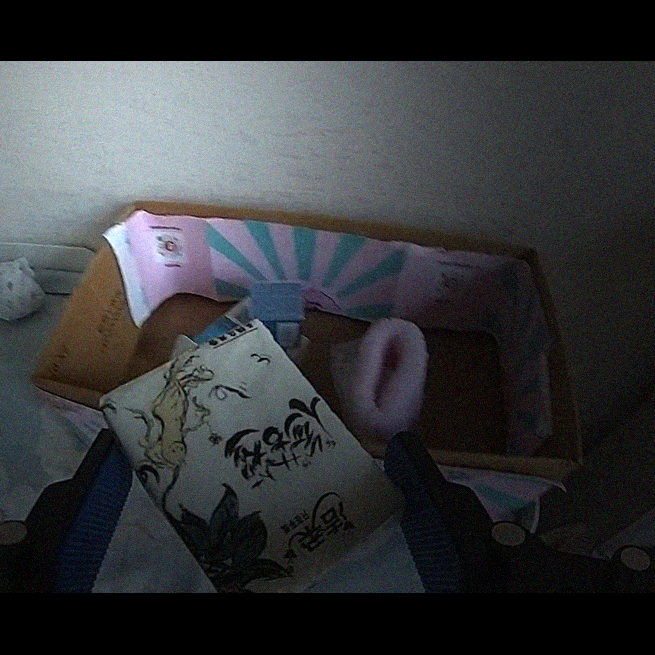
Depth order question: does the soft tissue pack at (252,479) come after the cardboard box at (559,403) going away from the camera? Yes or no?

no

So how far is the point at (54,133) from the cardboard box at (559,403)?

38.2 cm

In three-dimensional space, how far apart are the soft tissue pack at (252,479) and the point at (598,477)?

50.8 cm

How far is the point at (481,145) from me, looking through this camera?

26.8 cm

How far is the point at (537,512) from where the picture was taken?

24.8 cm

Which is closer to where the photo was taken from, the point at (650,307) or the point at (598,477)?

the point at (650,307)

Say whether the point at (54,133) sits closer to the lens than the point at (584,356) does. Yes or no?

yes

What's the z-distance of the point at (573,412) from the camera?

22.5 cm

